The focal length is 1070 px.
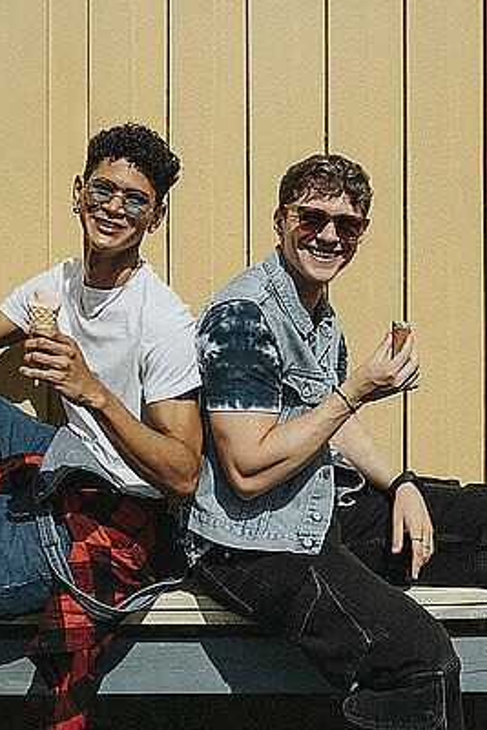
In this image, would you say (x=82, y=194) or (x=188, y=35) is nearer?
(x=82, y=194)

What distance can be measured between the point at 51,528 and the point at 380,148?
1.65 metres

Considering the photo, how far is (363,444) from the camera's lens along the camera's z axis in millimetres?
3053

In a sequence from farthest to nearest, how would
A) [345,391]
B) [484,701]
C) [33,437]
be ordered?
1. [484,701]
2. [33,437]
3. [345,391]

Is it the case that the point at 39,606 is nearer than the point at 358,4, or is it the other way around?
the point at 39,606

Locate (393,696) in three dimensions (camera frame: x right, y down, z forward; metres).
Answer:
(0.33, 0.72, 2.36)

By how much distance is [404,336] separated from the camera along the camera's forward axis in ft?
8.40

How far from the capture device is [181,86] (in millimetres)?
3359

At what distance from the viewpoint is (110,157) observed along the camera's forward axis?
8.88 ft

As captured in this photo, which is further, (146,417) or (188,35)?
(188,35)

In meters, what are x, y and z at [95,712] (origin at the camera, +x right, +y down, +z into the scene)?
(-0.48, 1.13, 3.49)

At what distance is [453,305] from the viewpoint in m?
3.45

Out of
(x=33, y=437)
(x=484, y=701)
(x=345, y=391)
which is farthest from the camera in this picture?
(x=484, y=701)

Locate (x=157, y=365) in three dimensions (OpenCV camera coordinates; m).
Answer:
(-0.21, 0.00, 2.60)

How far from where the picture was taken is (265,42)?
3370 millimetres

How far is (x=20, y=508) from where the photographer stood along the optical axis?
267cm

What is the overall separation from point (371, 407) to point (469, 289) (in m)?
0.50

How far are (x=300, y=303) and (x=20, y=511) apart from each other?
2.86 feet

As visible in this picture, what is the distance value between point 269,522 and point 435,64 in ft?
5.49

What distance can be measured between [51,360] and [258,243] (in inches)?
50.0

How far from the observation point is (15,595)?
2.57m

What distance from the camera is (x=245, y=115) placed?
3.38 m

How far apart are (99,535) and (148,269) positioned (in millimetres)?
718
